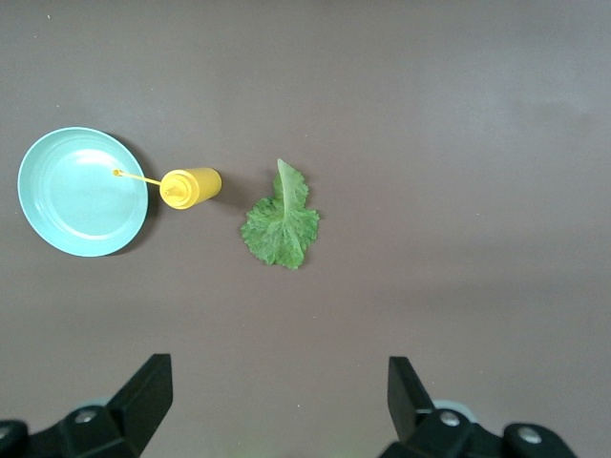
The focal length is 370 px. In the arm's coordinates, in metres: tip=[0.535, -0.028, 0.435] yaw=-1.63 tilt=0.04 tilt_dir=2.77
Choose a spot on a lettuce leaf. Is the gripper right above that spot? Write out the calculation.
Lettuce leaf: pixel (281, 224)
Where the gripper would land: (301, 227)
Gap right in the image ≈ -0.031 m
Gap up in the image ≈ 0.007 m
Image right, in the arm's axes = (cos(yaw), sin(yaw)) = (cos(-1.63), sin(-1.63)) = (-0.059, -0.998)
Image up, in the arm's axes = (-sin(yaw), cos(yaw)) = (0.998, -0.059)
Move = gap right × image right + gap up × image up = -0.031 × (-0.059, -0.998) + 0.007 × (0.998, -0.059) = (0.009, 0.031) m
Goal = tip + move = (0.535, -0.028) + (0.009, 0.031) = (0.544, 0.003) m
Length of the move = √(0.009² + 0.031²) = 0.032 m
Lined up (within 0.02 m)? 0.032 ≥ 0.02, so no
